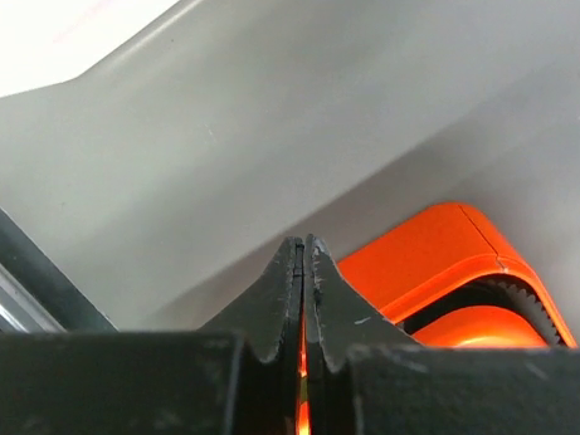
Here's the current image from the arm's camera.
measured depth of the spot at (356, 143) = 8.3 inches
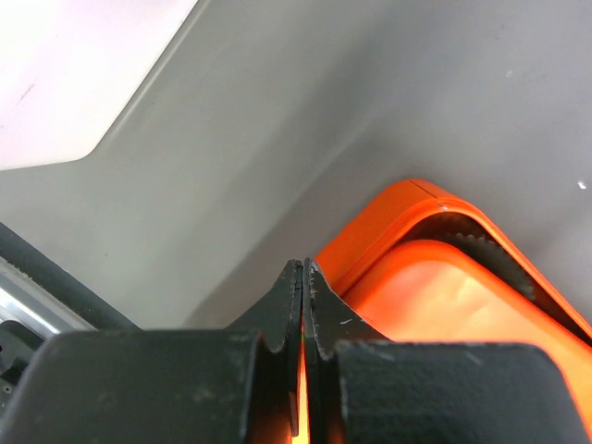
measured depth of the spot at (72, 235) = 8.1 inches
